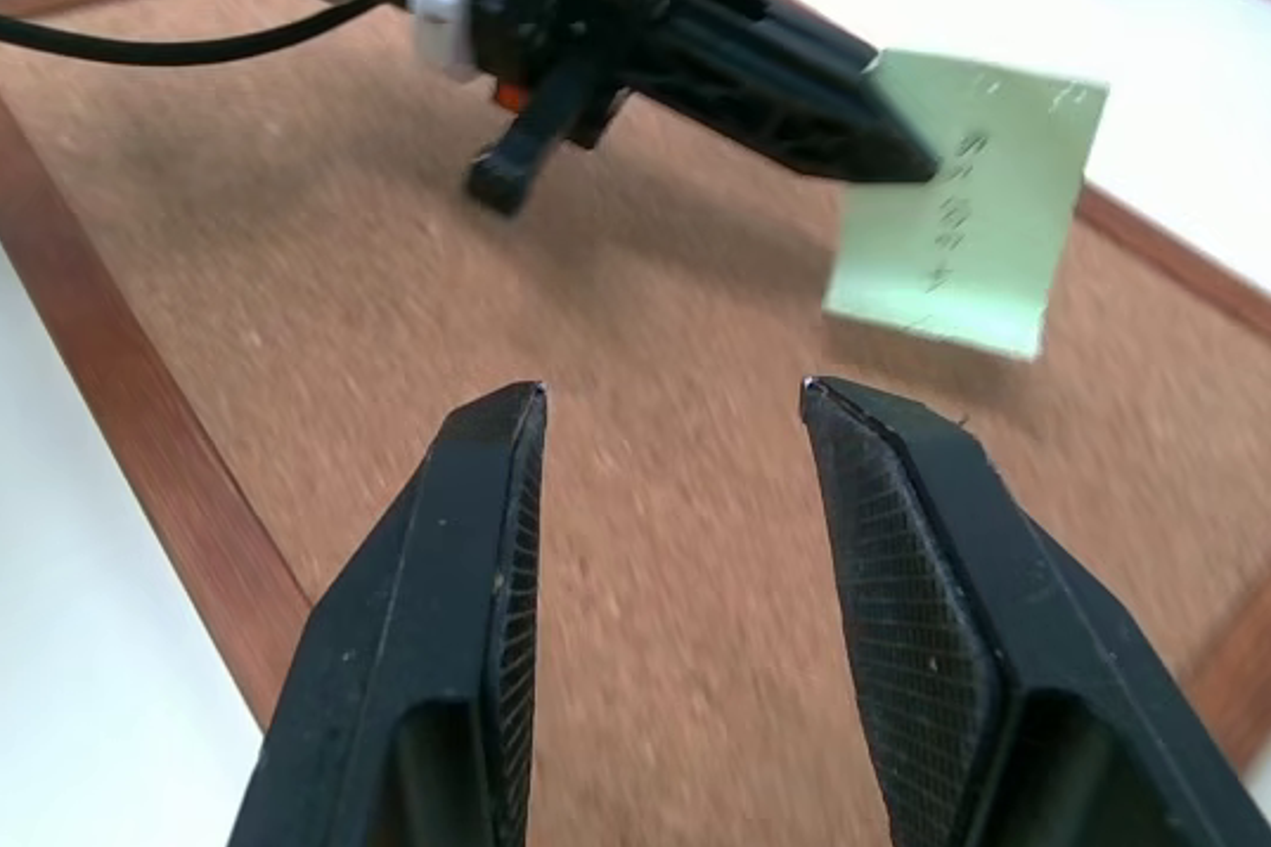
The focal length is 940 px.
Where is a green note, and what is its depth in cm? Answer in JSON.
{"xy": [950, 256], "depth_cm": 22.3}
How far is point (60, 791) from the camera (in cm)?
16.0
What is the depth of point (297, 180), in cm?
26.3
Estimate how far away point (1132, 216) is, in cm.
29.9
